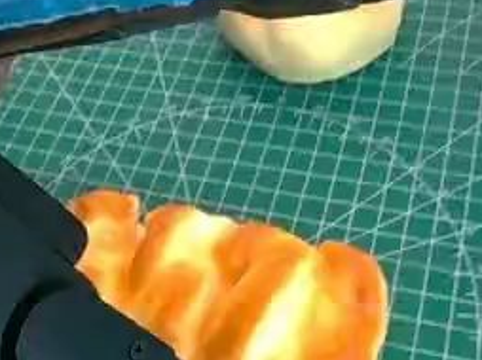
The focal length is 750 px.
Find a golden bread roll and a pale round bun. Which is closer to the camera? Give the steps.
Golden bread roll: pixel (276, 319), depth ≈ 19.5 cm
Pale round bun: pixel (296, 50), depth ≈ 28.2 cm
Depths: 19.5 < 28.2
Closer to the camera: golden bread roll
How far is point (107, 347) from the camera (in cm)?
9.5
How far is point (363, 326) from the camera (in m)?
0.198
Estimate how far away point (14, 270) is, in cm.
8.7
